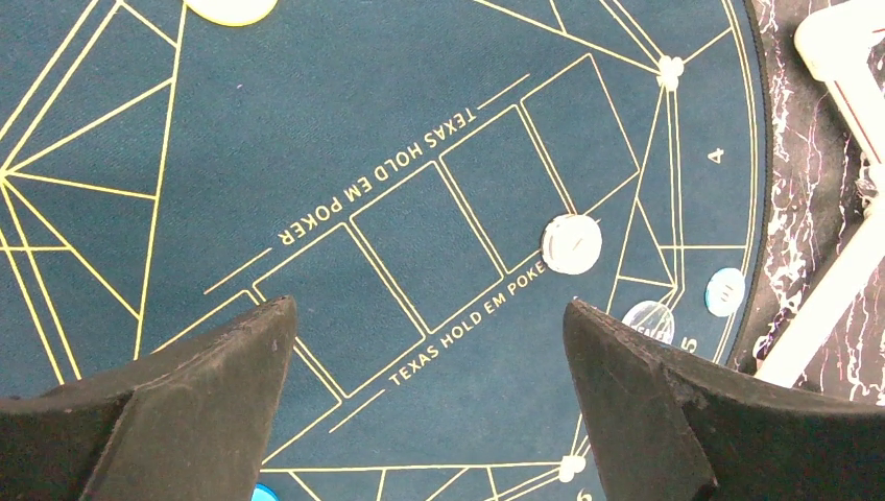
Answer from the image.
In this image, how far are the gripper's fingertips from the white pipe at (840, 31)? -> It measures 0.384 m.
